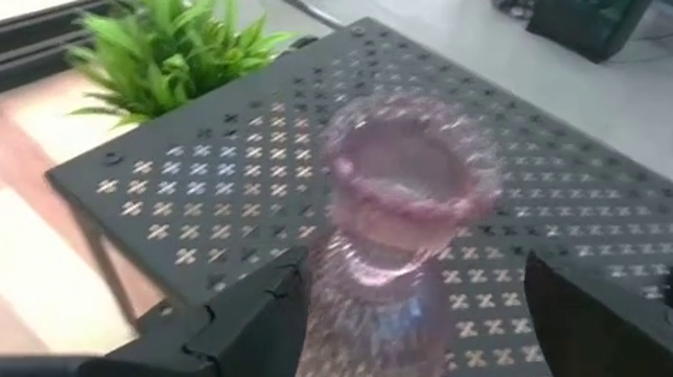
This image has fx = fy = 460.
Compute the depth of pixel (569, 108) in camera coordinates. In inches, please. 79.5 inches
Compute the depth of pixel (118, 195) in camera coordinates. In inches, please. 7.4 inches
Compute the depth of pixel (402, 48) in camera coordinates. In inches, please. 11.5 inches
Compute the depth of pixel (614, 209) in camera coordinates. In inches, please. 8.5 inches
Compute the depth of pixel (472, 36) in camera coordinates. In inches, please. 93.0 inches
